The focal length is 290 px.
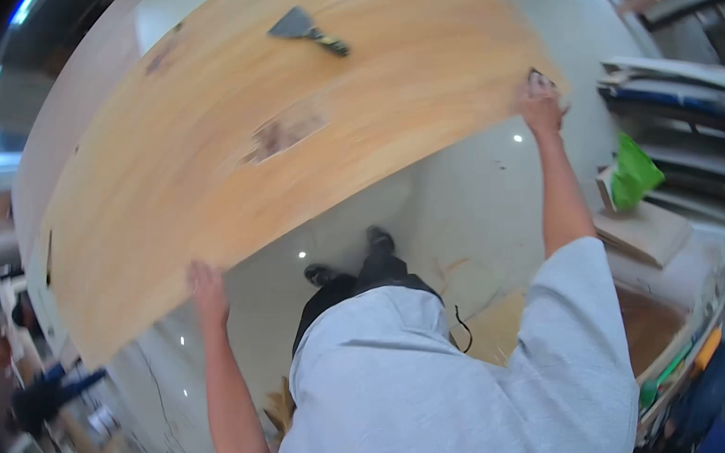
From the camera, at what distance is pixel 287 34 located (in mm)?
502

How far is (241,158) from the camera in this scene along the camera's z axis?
551 mm

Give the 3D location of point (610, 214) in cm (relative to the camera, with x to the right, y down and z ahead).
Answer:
(119.9, -8.4, 100.9)

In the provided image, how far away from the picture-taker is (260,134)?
1.777ft

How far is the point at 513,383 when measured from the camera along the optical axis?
0.637 ft

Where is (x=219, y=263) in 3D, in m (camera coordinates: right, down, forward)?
(-0.306, 0.074, 0.553)

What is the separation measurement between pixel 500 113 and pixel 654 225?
1096mm

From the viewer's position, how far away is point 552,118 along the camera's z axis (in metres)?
0.41

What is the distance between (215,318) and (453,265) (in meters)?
1.14

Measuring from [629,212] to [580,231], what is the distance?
115.1 cm

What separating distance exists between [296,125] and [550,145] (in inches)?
18.38

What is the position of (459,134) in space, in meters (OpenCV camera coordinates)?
(0.181, -0.178, 0.505)

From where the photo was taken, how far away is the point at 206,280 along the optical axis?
0.54 m

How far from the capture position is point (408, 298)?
0.50 metres

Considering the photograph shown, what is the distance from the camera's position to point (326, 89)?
0.52 m

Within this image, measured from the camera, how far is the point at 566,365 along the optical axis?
17.1cm
